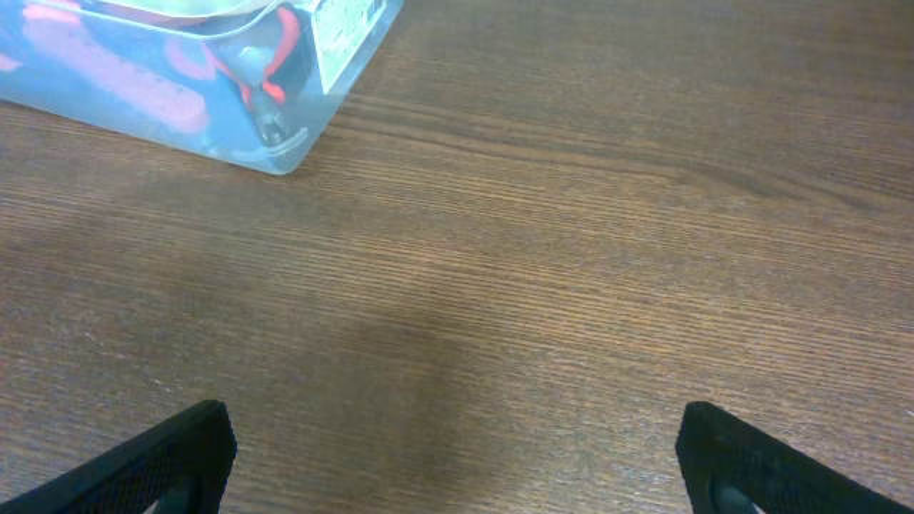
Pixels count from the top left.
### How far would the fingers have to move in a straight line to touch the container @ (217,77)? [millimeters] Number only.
172

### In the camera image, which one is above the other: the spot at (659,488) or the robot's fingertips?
the robot's fingertips

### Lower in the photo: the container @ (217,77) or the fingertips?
the fingertips

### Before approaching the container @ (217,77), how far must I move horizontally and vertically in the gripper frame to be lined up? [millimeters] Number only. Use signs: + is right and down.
(-97, -59)

